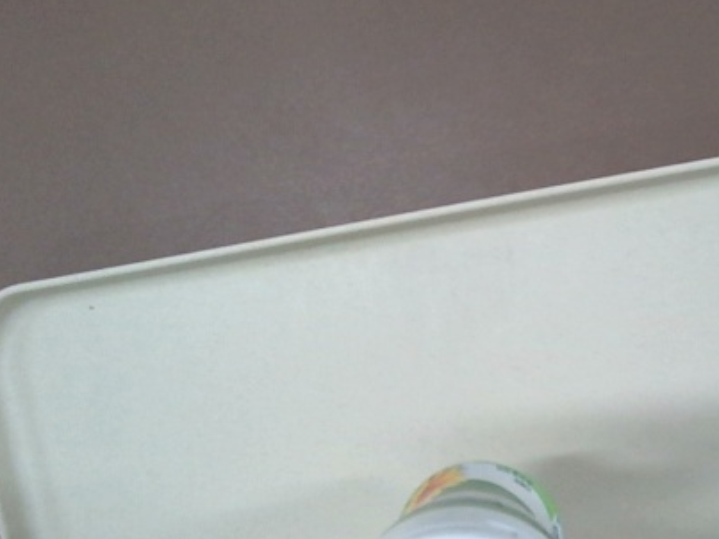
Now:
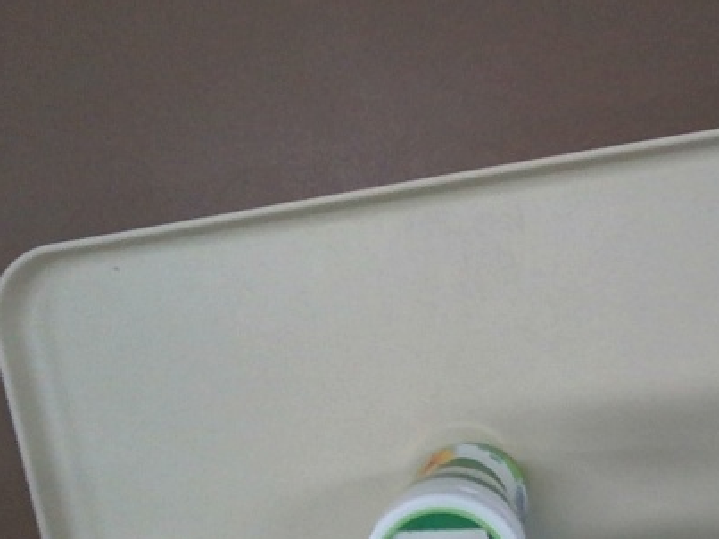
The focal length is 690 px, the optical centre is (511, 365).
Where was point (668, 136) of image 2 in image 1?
[665, 165]
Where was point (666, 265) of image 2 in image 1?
[665, 300]
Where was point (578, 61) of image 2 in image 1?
[570, 89]
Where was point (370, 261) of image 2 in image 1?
[354, 298]
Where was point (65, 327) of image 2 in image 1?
[38, 369]
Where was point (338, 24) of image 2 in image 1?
[320, 53]
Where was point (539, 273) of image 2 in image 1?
[531, 310]
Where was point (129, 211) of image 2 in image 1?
[105, 248]
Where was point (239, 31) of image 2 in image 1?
[219, 62]
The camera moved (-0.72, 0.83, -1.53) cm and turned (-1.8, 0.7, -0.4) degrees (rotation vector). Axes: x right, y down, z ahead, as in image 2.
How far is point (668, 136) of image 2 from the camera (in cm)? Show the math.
Same point in image 1: (665, 165)
Lens distortion: small
With the camera's turn undone = (665, 165) rotated by (1.8, -0.7, 0.4) degrees = (659, 143)
Shift in x = 659 − 668 = -9 px, too small to triangulate
Estimated depth ≈ 29.1 cm
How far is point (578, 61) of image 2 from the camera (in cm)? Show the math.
Same point in image 1: (570, 89)
Lens distortion: small
With the camera's turn undone = (570, 89) rotated by (1.8, -0.7, 0.4) degrees = (564, 64)
Shift in x = 564 − 578 = -14 px
Pixels from centre = 564 − 511 = 53 px
Depth = (focal length × move right − pixels from centre × move ahead) ÷ shift = (690 × (-0.72) − 53 × (-1.53)) ÷ (-14) = (-496.8 − (-81.09)) ÷ (-14) = -415.71 ÷ (-14) = 29.7 cm
